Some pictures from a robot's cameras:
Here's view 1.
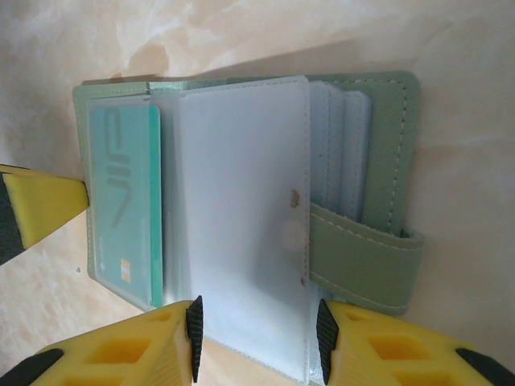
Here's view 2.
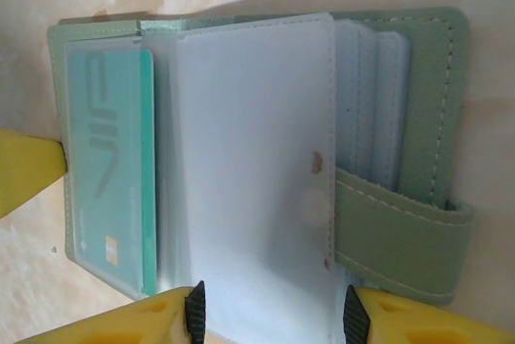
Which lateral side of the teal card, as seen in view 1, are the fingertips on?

right

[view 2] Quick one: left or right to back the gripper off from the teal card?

right

